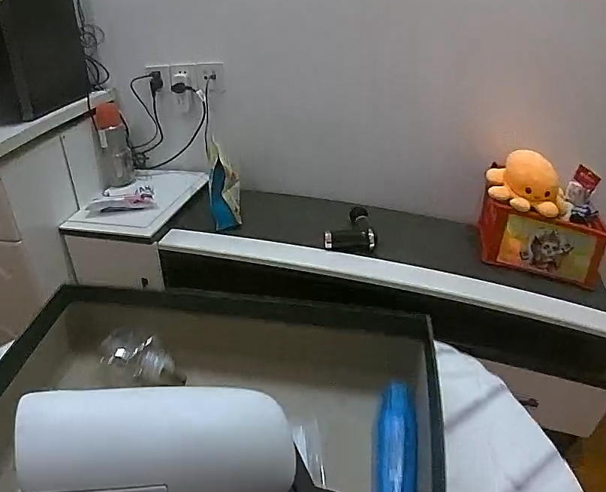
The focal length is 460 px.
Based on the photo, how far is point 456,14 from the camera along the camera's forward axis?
1.02 m

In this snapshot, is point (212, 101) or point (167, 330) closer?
point (167, 330)

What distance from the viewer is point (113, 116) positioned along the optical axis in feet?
4.06

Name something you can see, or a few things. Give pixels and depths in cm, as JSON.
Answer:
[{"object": "blue bar", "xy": [397, 454], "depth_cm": 25.5}]

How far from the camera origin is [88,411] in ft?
0.24

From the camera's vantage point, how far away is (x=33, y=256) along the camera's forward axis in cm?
104.6

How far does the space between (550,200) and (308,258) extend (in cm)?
60.3

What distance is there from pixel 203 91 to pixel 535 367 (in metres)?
1.12

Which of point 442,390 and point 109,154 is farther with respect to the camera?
point 109,154

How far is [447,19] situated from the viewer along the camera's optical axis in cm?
103.1

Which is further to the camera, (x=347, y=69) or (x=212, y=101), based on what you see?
(x=212, y=101)

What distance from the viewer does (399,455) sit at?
25.4cm

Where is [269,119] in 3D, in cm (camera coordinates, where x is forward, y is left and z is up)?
(127.0, 8.0, 35.6)

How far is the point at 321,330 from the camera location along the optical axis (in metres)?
0.32

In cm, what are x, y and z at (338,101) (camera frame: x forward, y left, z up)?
(120.5, -10.8, 38.5)

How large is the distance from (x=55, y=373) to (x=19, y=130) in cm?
92.2

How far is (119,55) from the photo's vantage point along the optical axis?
49.24 inches

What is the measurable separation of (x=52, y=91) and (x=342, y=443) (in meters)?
1.22
